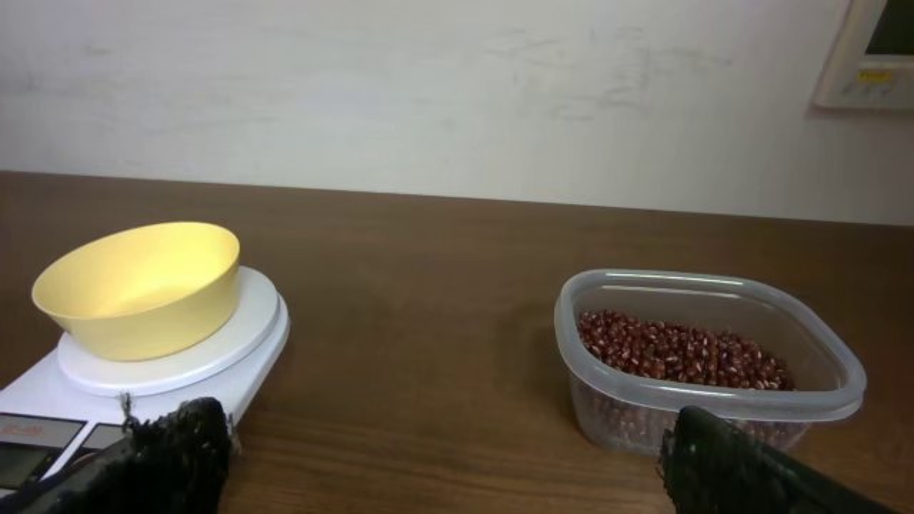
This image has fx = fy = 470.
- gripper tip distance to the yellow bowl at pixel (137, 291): 351 millimeters
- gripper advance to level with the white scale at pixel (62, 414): 139 millimeters
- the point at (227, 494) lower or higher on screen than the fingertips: Lower
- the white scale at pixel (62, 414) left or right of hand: Left
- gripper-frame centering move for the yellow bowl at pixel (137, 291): Left: 242 millimeters / down: 99 millimeters
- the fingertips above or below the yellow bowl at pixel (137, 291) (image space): Below
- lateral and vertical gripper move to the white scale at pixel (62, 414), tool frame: Left: 237 millimeters / down: 131 millimeters
